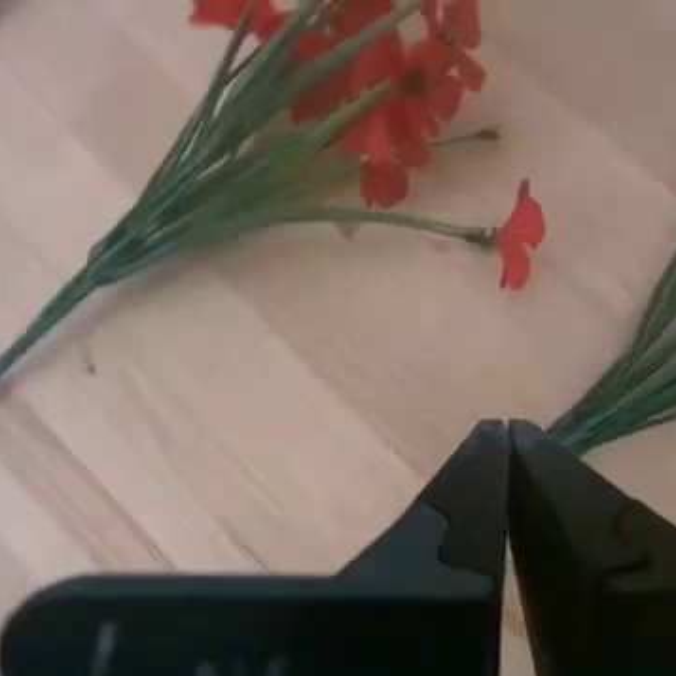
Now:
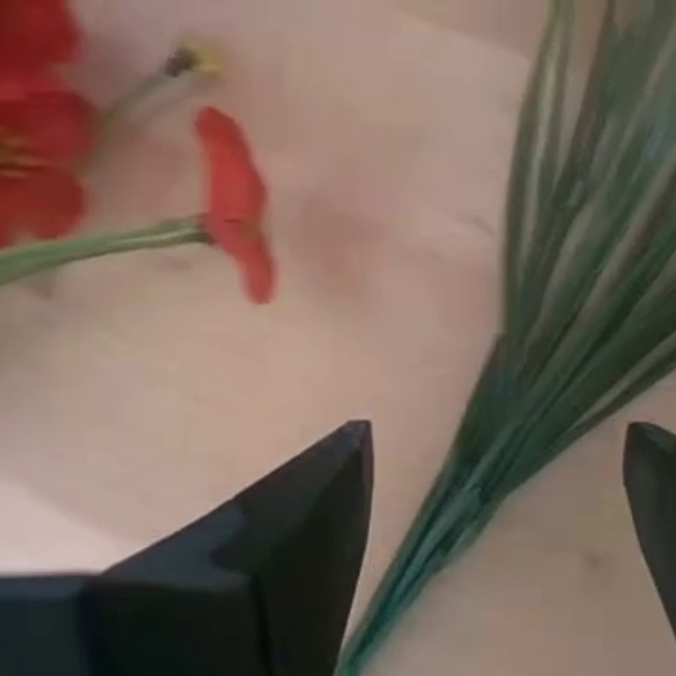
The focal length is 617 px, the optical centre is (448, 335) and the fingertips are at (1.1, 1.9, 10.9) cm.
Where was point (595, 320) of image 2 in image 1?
out of view
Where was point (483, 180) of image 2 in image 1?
[634, 265]
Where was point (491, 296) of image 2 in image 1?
[621, 332]
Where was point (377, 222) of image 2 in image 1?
[563, 264]
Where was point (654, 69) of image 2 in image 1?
out of view
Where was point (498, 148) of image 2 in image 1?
[652, 250]
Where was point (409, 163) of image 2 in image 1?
[596, 239]
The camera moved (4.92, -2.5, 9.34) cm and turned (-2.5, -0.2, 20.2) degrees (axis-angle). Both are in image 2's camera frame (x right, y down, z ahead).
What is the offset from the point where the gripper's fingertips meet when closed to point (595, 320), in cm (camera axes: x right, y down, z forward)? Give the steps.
Match in image 1: out of view, so can't triangulate
Depth ≈ 13.5 cm
Right of the camera = (x − centre x) × depth / focal length = (595 − 448) × 13.5 / 617 = 3.2 cm
Down from the camera = (y − centre y) × depth / focal length = (320 − 335) × 13.5 / 617 = -0.3 cm
Offset = (right, down, depth) − fingertips = (3.2, -0.3, 13.5) − (1.1, 1.9, 10.9) = (2.1, -2.2, 2.6) cm
Between the fingers? no
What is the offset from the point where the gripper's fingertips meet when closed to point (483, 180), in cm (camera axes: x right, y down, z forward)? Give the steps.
Match in image 1: (634, 265)
Lens distortion: small
With the camera's turn undone = (634, 265) rotated by (2.5, 0.2, -20.2) degrees = (597, 177)
Shift in x = 597 − 483 = 114 px
Pixels from centre = 597 − 448 = 149 px
Depth = (focal length × move right − pixels from centre × move ahead) / shift = (617 × 4.92 − 149 × 9.34) / 114 = (3035.64 − 1391.66) / 114 = 1643.98 / 114 = 14.4 cm
Right of the camera = (x − centre x) × depth / focal length = (483 − 448) × 14.4 / 617 = 0.8 cm
Down from the camera = (y − centre y) × depth / focal length = (180 − 335) × 14.4 / 617 = -3.6 cm
Offset = (right, down, depth) − fingertips = (0.8, -3.6, 14.4) − (1.1, 1.9, 10.9) = (-0.3, -5.5, 3.5) cm
Between the fingers? no
